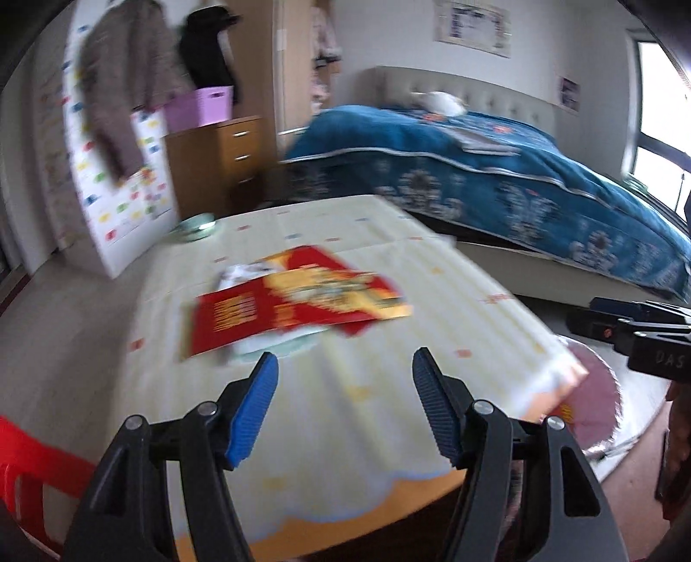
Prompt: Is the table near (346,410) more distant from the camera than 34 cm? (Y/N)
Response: N

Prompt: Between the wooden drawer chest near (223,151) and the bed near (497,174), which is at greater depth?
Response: the wooden drawer chest

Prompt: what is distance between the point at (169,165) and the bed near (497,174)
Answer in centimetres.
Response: 162.9 cm

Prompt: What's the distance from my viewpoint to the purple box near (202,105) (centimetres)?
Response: 97.2 cm

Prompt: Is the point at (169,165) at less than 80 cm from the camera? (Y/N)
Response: N

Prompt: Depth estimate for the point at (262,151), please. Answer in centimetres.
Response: 142.4 cm

